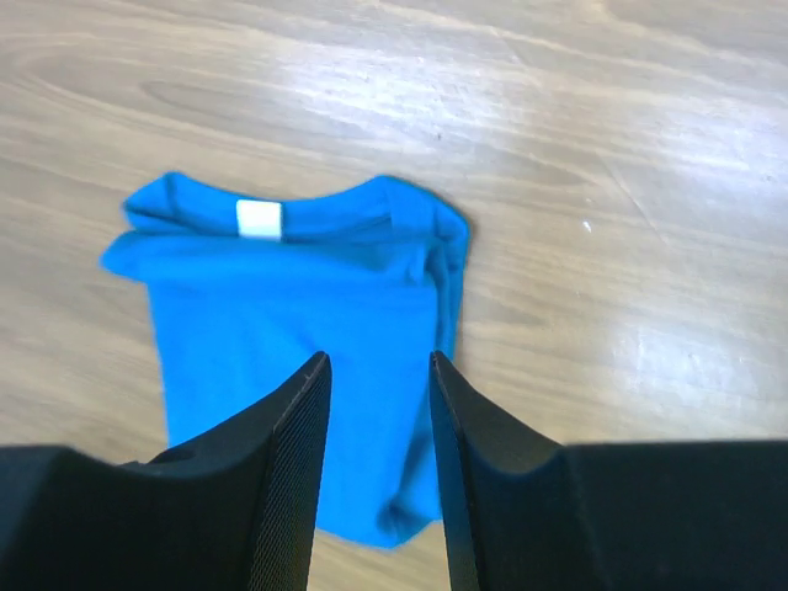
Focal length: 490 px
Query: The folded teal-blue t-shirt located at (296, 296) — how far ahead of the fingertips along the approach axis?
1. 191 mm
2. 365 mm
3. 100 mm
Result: 3
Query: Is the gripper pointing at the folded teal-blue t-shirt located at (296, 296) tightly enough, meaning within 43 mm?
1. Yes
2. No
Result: 2
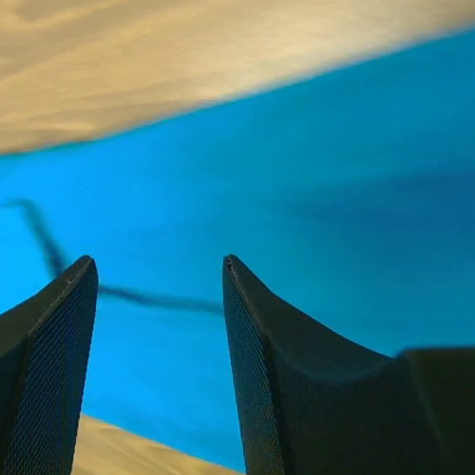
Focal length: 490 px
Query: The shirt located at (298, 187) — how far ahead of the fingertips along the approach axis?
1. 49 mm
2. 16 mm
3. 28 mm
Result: 1
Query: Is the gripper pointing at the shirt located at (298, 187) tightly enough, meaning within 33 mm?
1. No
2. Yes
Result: 1
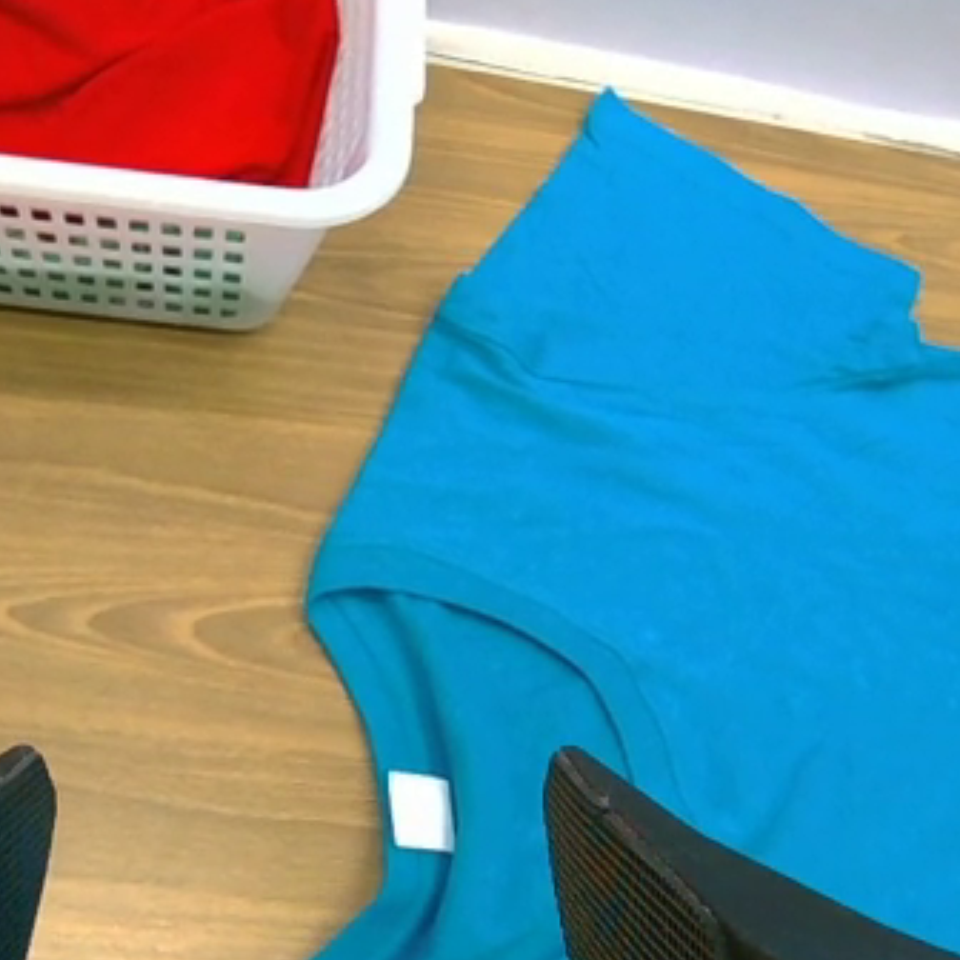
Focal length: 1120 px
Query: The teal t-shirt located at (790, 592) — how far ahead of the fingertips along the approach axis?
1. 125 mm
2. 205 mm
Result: 2
